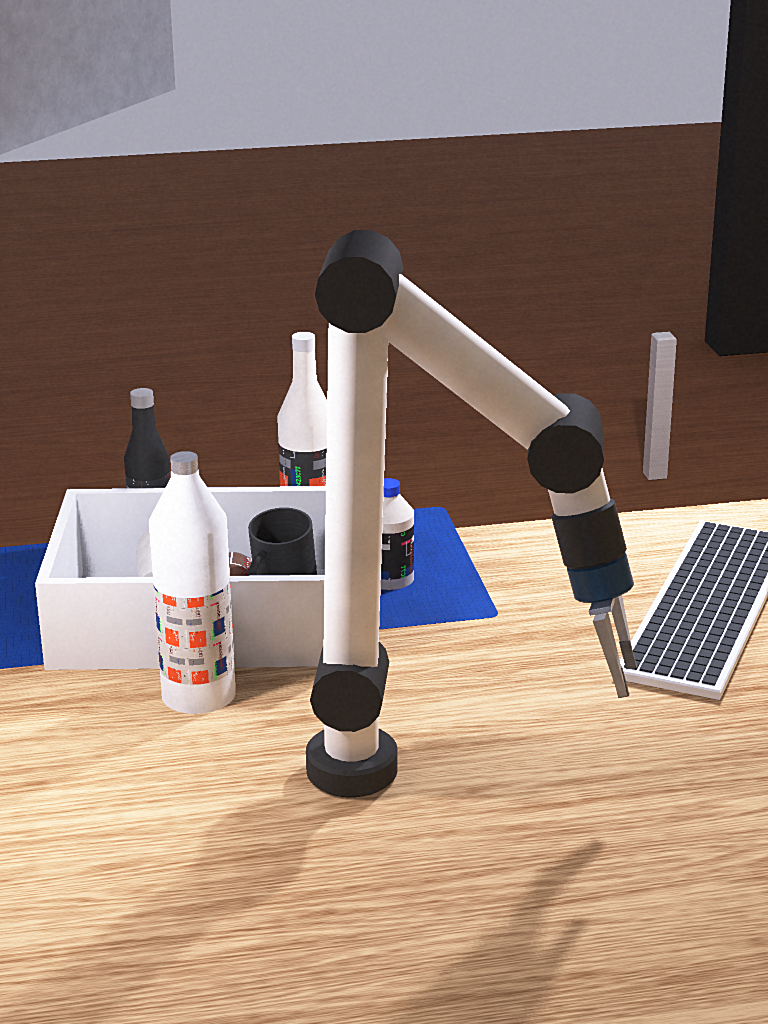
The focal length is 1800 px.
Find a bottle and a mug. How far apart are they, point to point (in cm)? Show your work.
Bottle: at (192, 593), depth ≈ 203.5 cm
Mug: at (282, 543), depth ≈ 221.4 cm
Gap across the image ≈ 10.6 cm
Depth gap = 221.4 - 203.5 = 17.9 cm
Total distance = √(gap across the image² + depth gap²) = √(10.6² + 17.9²) = 20.8 cm
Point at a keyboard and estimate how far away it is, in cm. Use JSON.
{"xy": [703, 612], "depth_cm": 227.7}
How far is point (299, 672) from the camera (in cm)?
218.7
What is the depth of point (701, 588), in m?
2.334
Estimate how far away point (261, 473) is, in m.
4.120
